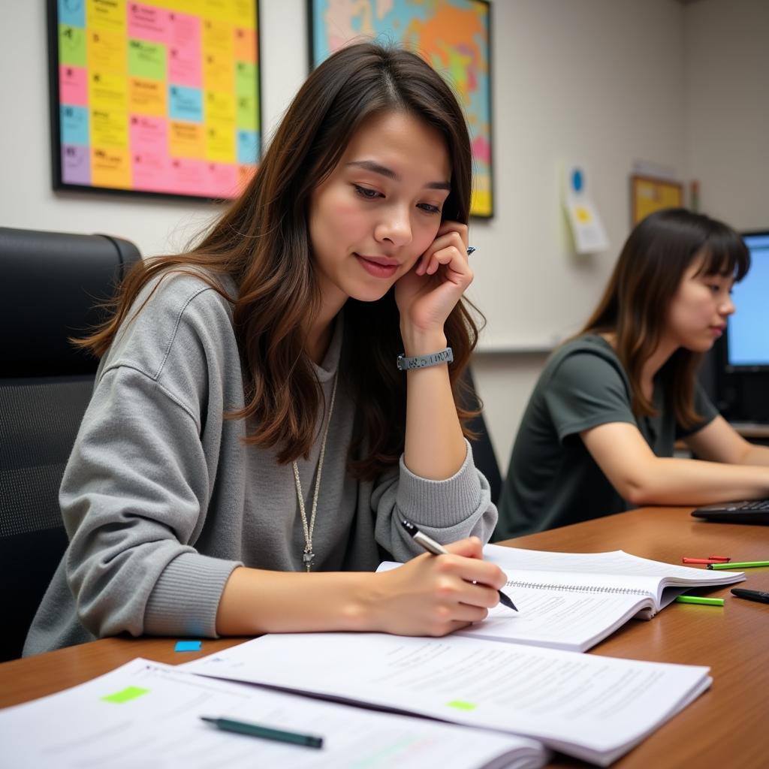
is the silver necklace located at column 318, row 485 behind the spiral notebook located at column 582, row 594 depth-wise
Yes or no?
Answer:
yes
Would you say the spot at pixel column 215, row 378 or the spot at pixel column 517, row 510 is farther from the camera?
Answer:
spot at pixel column 517, row 510
Give me the range from the camera to the spot at pixel column 159, row 387. Give it in cm. A rough figure will do.
Answer:
113
Is the spot at pixel column 95, row 445 more distant from the camera than 200 cm? Yes or no?
Answer:
no
